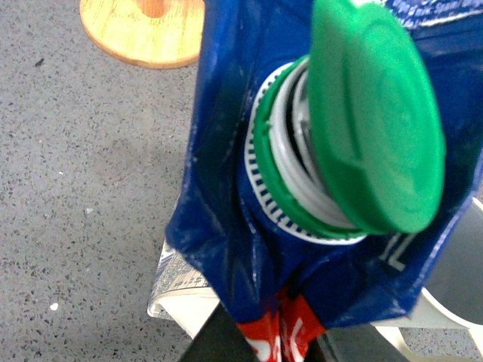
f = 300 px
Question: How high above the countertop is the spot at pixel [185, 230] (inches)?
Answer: 6.0 inches.

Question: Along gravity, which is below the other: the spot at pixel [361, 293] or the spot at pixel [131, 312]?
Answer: The spot at pixel [131, 312].

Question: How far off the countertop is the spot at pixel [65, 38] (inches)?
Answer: 0.0 inches.

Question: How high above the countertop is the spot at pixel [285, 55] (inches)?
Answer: 6.6 inches.

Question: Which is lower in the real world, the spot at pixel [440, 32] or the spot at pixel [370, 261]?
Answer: The spot at pixel [370, 261].

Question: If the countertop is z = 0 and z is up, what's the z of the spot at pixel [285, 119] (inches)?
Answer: 6.6 inches.

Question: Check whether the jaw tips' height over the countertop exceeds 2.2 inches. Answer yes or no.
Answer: Yes.

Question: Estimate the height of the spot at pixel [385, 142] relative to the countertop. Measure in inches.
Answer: 7.0 inches.

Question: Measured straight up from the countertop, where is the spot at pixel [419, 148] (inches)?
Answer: 6.9 inches.

